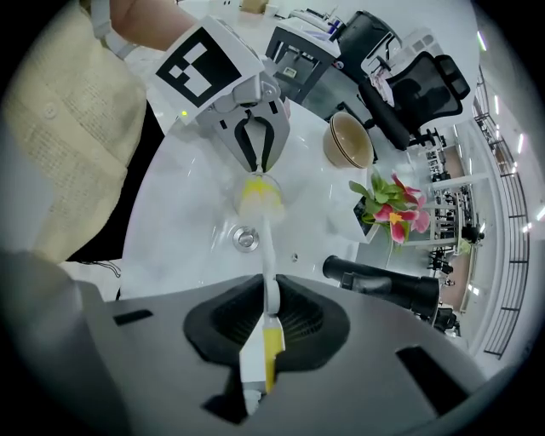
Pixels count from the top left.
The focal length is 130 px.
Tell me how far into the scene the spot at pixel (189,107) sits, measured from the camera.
Around 88 mm.
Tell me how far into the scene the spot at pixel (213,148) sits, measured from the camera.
Around 178 mm.
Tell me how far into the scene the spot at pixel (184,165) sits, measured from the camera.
Around 162 mm.
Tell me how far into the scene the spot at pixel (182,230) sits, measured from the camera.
Around 161 mm.
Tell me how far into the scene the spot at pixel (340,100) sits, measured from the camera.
Around 1059 mm.
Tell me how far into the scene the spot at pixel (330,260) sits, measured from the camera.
Around 218 mm.
